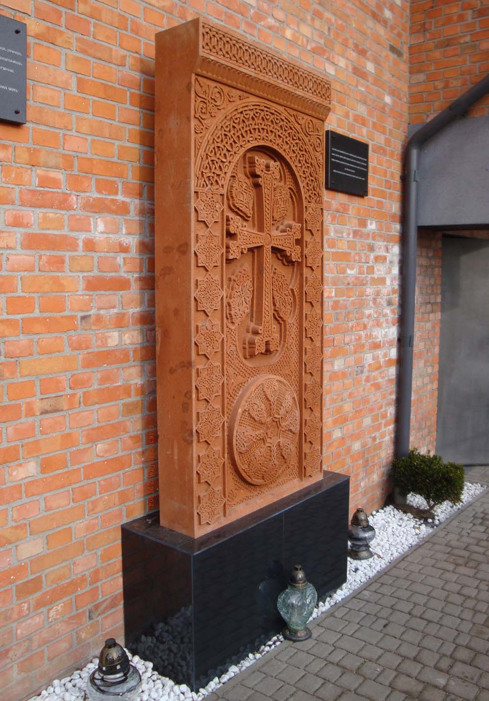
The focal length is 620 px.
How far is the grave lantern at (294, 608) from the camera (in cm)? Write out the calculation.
Edges: (300, 566), (286, 639)
Actual span ≈ 36.6 cm
Apparent span = √((300 - 286)² + (639 - 566)²) = 74 px
Distance from the camera = focal length × actual span / apparent span = 620 × 36.6 / 74 = 306.6 cm
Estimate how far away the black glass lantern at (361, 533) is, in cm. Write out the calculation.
Edges: (361, 508), (358, 560)
Actual span ≈ 34.3 cm
Apparent span = √((361 - 358)² + (560 - 508)²) = 52 px
Distance from the camera = focal length × actual span / apparent span = 620 × 34.3 / 52 = 409.0 cm
